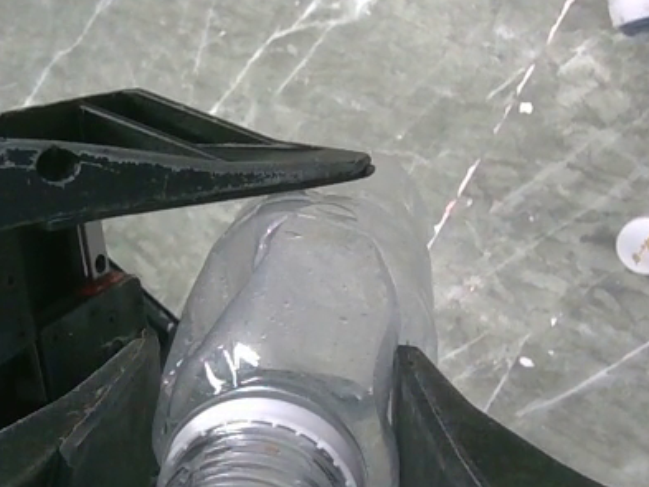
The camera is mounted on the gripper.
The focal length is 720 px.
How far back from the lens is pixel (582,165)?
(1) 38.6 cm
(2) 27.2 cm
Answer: (1)
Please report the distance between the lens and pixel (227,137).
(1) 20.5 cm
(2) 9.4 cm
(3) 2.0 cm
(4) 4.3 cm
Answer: (1)
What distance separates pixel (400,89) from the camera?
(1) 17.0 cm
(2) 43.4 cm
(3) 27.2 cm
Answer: (2)
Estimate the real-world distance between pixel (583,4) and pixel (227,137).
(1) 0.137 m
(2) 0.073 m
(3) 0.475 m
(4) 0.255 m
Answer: (4)
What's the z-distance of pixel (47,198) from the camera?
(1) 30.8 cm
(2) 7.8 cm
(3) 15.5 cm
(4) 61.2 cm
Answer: (3)
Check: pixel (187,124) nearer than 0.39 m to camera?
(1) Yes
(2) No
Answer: (1)
